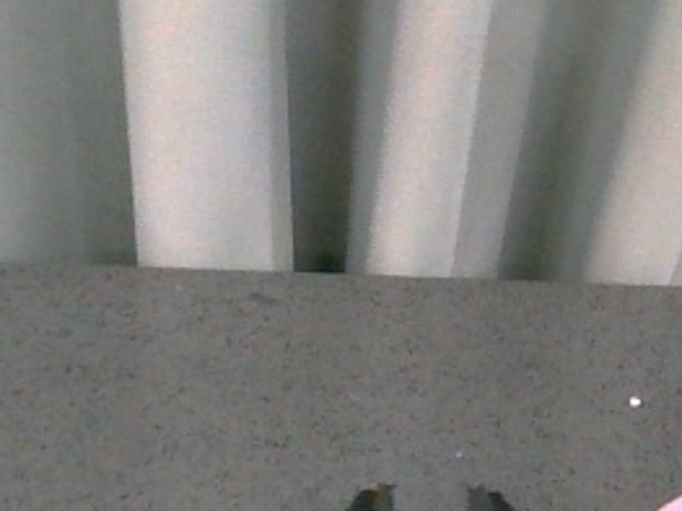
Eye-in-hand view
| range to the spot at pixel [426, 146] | 52.7 centimeters |
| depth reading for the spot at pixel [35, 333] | 50.6 centimeters |
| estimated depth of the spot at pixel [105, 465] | 42.9 centimeters |
